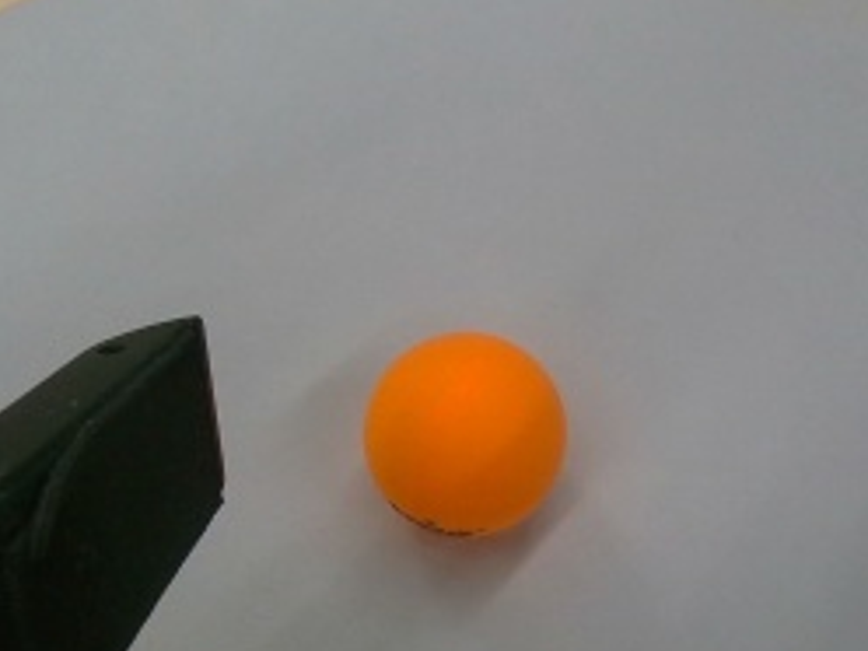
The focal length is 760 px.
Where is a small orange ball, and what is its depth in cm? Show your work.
Position in the image: (467, 432)
Opposite edges: (365, 434), (565, 434)
Apparent size = 565 − 365 = 200 px
True size ≈ 3.8 cm
Distance = focal length × true size ÷ apparent size = 760 × 3.8 ÷ 200 = 14.4 cm
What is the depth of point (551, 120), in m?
0.23
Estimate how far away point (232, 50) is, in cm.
22.8
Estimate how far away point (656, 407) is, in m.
0.18
